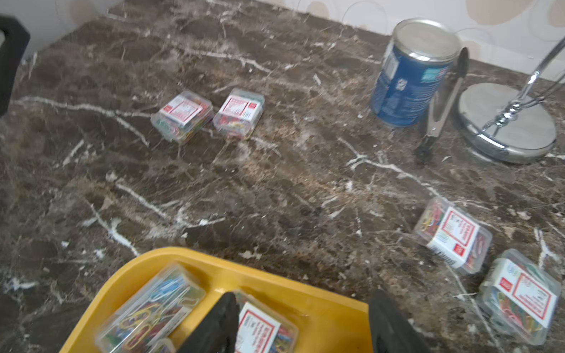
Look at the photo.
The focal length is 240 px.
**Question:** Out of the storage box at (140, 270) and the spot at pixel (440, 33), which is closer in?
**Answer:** It's the storage box at (140, 270).

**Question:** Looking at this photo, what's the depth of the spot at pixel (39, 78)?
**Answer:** Depth: 42.1 centimeters.

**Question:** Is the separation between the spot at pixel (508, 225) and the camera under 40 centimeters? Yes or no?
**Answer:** Yes.

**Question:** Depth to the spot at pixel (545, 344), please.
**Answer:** 21.5 centimeters or so.

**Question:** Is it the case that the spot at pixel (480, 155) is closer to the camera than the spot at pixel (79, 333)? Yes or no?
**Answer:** No.

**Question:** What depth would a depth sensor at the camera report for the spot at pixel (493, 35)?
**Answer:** About 43.0 centimeters.

